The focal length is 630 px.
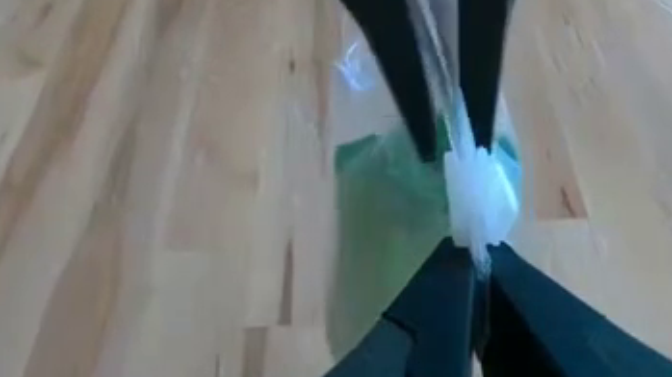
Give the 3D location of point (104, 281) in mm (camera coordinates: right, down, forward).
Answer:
(-105, 43, 307)

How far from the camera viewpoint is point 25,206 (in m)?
0.34

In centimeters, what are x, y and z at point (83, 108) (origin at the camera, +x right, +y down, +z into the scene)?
(-14.3, -4.6, 37.6)

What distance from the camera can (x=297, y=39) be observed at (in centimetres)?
40.9

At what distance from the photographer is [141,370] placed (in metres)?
0.28

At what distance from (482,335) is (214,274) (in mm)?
233

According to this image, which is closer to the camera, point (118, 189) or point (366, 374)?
point (366, 374)

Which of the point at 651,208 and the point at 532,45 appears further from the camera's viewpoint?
the point at 532,45

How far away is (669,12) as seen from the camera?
1.374 ft

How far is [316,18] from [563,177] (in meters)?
0.20

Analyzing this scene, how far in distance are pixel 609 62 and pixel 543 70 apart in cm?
4.7

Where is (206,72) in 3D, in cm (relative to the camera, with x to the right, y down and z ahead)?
(-7.7, -7.2, 39.2)

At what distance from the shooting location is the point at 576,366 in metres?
0.06

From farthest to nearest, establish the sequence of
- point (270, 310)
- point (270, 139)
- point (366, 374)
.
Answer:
point (270, 139) > point (270, 310) > point (366, 374)

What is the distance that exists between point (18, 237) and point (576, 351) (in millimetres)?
314

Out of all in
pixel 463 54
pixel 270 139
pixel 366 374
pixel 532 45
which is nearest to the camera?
pixel 366 374

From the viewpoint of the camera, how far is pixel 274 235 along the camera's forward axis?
1.045ft

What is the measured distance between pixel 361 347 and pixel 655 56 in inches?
15.74

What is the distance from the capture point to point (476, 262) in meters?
0.09

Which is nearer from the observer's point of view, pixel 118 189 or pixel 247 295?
pixel 247 295

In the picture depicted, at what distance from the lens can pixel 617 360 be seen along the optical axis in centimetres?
6.2

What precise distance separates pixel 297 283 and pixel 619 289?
0.16m

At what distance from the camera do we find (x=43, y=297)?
0.30 m
